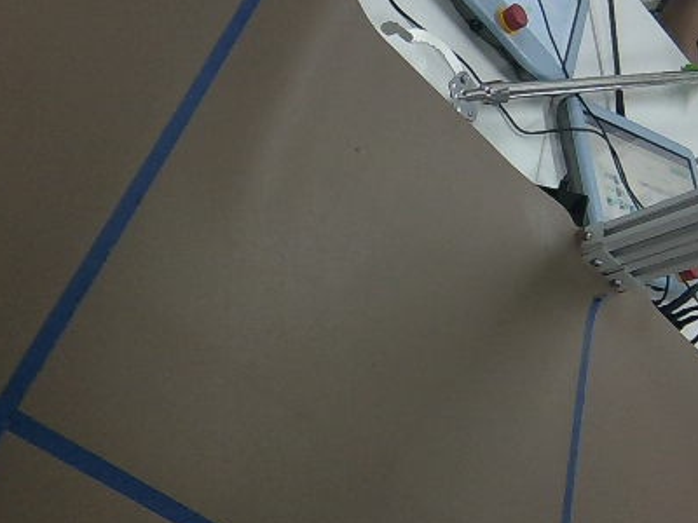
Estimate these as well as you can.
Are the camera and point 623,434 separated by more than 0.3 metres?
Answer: Yes
